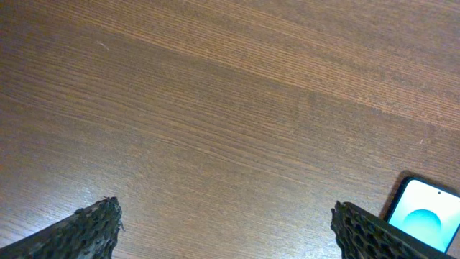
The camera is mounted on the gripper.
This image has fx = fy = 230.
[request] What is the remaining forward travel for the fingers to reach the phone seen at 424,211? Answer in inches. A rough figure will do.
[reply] Close to 5 inches.
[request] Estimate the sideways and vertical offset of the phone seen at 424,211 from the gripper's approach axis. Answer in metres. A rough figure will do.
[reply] It's 0.22 metres to the right and 0.13 metres down.
